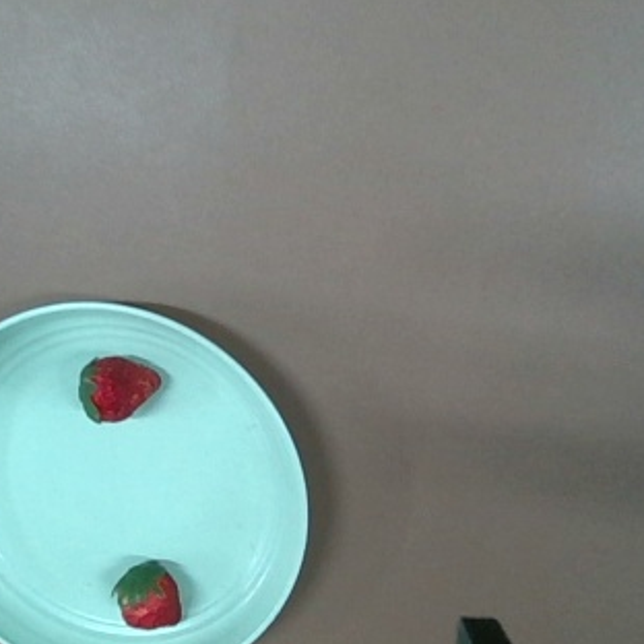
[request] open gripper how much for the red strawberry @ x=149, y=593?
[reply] 2.9 cm
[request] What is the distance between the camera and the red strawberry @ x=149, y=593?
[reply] 39.3 cm
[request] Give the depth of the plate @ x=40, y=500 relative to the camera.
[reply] 41.5 cm
